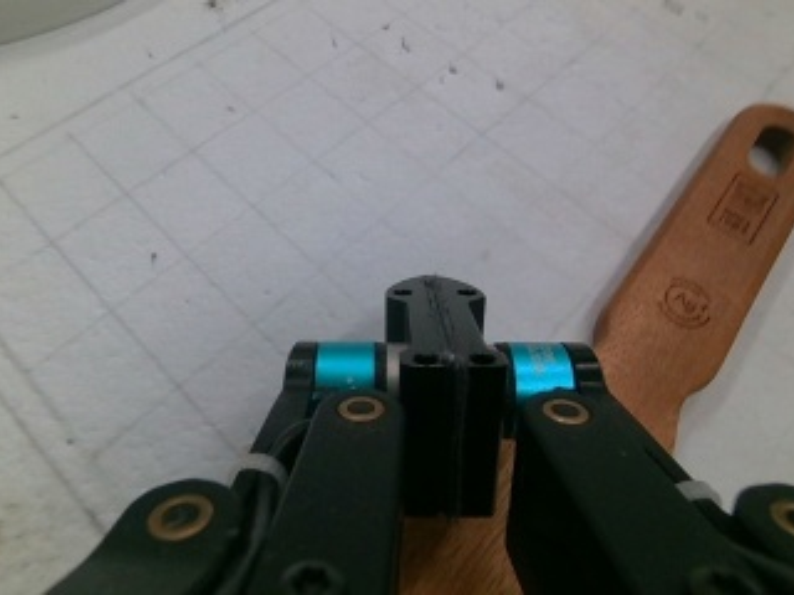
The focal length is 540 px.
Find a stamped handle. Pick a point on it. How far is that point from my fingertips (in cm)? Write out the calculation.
Where the fingertips would meet: pixel (423, 333), depth: about 11.4 cm
Stamped handle: pixel (681, 301), depth: about 11.9 cm
Ahead = object depth - fingertip depth = 11.9 - 11.4 = 0.5 cm
Right of the fingertips: about 5.8 cm
Down from the fingertips: about -0.7 cm
Total distance = sqrt(ahead^2 + right^2 + down^2) = sqrt(0.5^2 + 5.8^2 + (-0.7)^2) = 5.9 cm
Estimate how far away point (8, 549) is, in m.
0.09
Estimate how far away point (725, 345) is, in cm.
11.5
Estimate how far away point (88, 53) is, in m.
0.15
